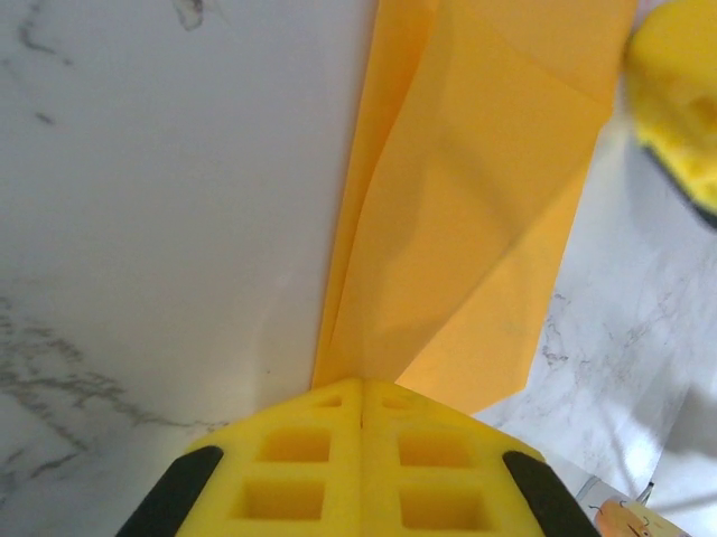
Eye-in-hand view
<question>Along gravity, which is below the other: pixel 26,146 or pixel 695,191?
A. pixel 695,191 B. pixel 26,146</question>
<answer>B.</answer>
